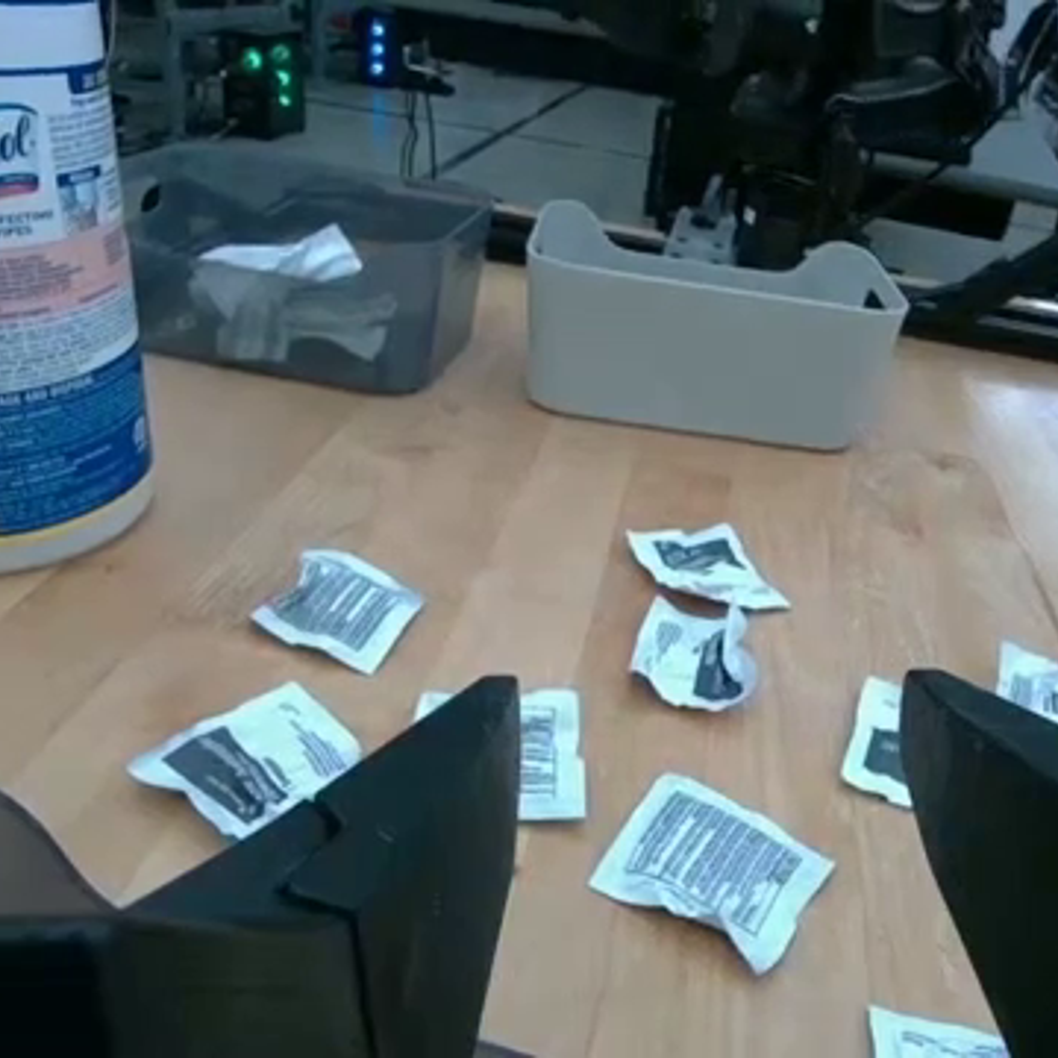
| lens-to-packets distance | 26.2 centimeters |
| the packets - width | 5.4 centimeters |
